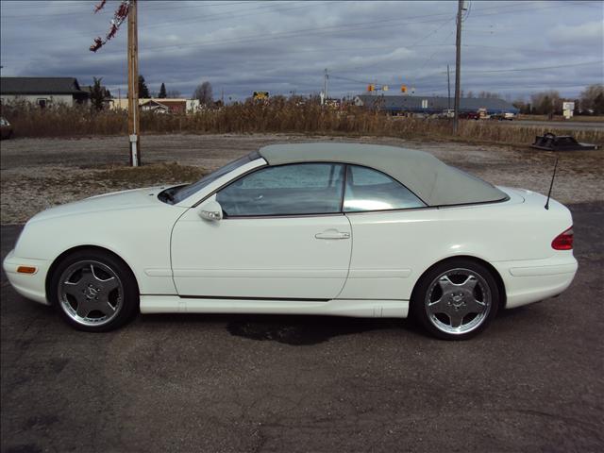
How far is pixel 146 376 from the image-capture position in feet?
11.8

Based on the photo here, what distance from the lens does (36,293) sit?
14.0 ft

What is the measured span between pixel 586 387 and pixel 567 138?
637 inches

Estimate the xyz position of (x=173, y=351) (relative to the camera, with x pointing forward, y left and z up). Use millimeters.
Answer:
(3947, 883, -857)

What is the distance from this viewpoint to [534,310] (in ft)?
15.9

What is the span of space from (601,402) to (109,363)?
9.89ft

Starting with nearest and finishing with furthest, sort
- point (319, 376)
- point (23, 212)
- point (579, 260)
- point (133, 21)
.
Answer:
point (319, 376) < point (579, 260) < point (23, 212) < point (133, 21)

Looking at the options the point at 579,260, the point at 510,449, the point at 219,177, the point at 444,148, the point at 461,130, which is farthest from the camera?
the point at 461,130

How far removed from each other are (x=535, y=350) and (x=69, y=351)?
3.22m

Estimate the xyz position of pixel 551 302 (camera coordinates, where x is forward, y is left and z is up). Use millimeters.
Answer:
(5039, -2184, -665)

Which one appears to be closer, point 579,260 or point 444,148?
point 579,260

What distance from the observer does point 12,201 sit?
9555mm

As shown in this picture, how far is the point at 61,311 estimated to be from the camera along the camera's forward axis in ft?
13.9

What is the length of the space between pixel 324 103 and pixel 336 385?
79.2ft

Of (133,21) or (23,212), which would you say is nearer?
(23,212)

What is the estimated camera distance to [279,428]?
302 cm

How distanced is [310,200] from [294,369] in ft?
4.01

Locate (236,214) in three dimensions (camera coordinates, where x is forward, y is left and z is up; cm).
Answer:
(416, 47, 9)

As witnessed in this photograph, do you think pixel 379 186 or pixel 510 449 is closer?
pixel 510 449

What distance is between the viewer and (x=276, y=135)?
24.6 meters

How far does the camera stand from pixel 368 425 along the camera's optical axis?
3051mm

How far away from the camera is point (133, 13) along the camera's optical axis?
36.8 ft

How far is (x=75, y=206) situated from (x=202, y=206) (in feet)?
3.84
